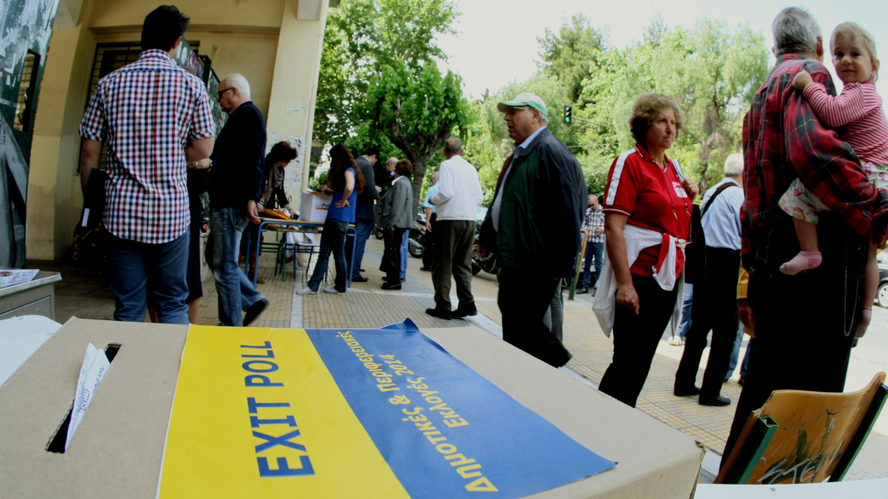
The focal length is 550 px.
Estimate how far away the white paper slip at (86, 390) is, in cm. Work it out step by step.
Opposite edges: (97, 347), (66, 450)
Physical size ≈ 14.5 cm
Size in the image = √((97 − 66)² + (450 − 347)²) = 108 px
Depth = focal length × physical size / size in the image = 550 × 14.5 / 108 = 73.8 cm
